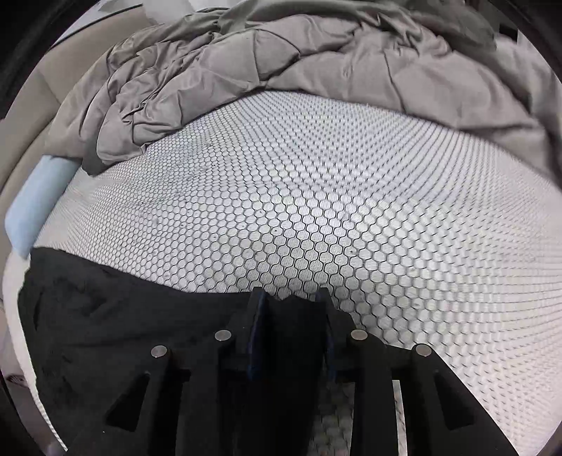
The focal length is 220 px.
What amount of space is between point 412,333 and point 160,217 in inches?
10.08

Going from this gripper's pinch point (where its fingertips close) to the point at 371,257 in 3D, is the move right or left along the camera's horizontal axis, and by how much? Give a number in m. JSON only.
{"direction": "right", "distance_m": 0.058}

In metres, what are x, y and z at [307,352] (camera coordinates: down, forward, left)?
(0.064, 0.111, -0.011)

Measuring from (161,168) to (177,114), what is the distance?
0.447 feet

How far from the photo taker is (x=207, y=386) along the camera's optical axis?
0.169 ft

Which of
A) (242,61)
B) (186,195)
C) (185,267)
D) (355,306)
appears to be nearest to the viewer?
(355,306)

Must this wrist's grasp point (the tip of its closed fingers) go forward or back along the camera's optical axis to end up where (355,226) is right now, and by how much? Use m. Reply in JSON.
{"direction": "forward", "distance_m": 0.034}

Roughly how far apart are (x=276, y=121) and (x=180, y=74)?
279 millimetres

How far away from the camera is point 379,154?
203 mm

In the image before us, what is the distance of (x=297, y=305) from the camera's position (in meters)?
0.132

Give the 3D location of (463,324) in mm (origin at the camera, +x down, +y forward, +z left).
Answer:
(60, 107, -123)

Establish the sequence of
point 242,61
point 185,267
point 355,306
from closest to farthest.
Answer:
point 355,306 → point 185,267 → point 242,61

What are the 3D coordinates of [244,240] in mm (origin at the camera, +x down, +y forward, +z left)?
(1, 175, 35)

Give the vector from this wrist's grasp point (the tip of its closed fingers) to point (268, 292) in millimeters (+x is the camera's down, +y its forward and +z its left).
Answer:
(1, 18, 15)

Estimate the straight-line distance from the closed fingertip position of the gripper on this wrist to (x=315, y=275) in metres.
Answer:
0.029

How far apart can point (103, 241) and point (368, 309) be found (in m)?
0.319

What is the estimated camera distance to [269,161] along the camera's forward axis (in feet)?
0.737

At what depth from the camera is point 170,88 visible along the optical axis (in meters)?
0.313

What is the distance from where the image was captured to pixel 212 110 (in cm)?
33.9

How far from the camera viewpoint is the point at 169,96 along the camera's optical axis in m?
0.312

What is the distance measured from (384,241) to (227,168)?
18.4 cm

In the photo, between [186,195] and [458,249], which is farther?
[186,195]

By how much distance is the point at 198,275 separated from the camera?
0.539ft

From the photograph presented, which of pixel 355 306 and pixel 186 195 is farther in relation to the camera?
pixel 186 195

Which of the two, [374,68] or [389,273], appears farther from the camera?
[374,68]

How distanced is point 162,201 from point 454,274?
303 millimetres

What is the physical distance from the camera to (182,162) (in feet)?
0.882
